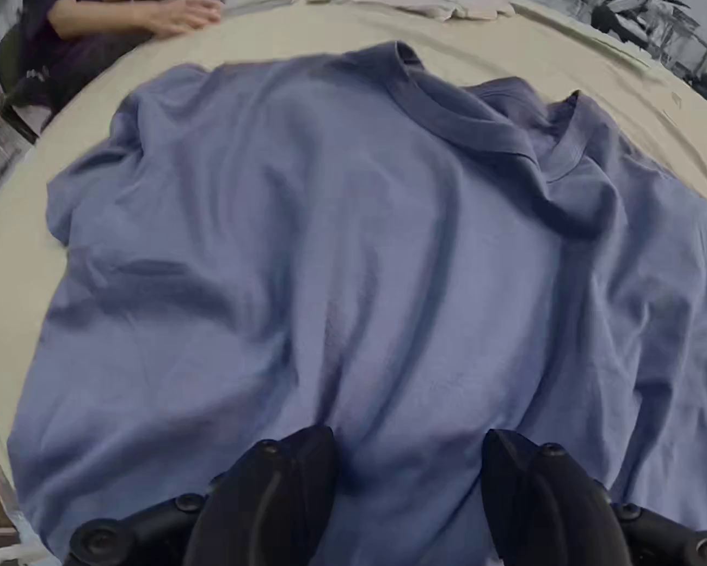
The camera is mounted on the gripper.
pixel [401, 488] or pixel [371, 176] farther away: pixel [371, 176]
pixel [641, 318] z distance from camera: 10.0 cm
deeper object, pixel [197, 462] vs pixel [665, 158]: pixel [665, 158]
pixel [416, 408] camera depth: 9.7 cm
camera depth of pixel [172, 240]: 13.9 cm
